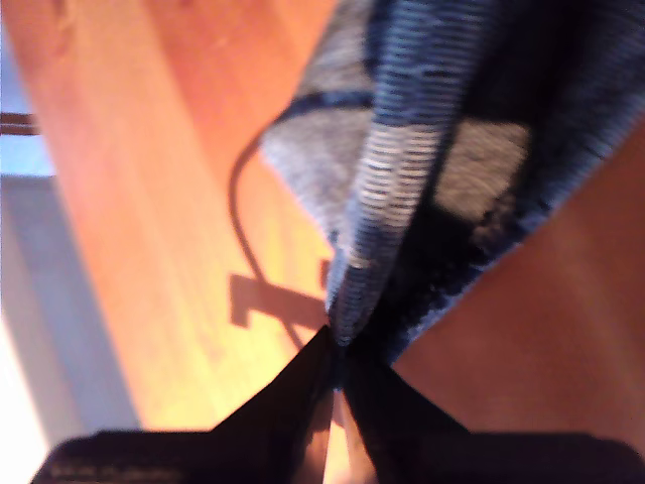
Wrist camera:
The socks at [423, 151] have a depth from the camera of 97 mm.
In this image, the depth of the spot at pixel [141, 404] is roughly 190 mm.
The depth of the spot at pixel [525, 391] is 108 mm.
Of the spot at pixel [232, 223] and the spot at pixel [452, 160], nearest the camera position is the spot at pixel [452, 160].
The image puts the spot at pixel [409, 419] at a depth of 82 mm.
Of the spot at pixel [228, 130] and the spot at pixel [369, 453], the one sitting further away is the spot at pixel [228, 130].
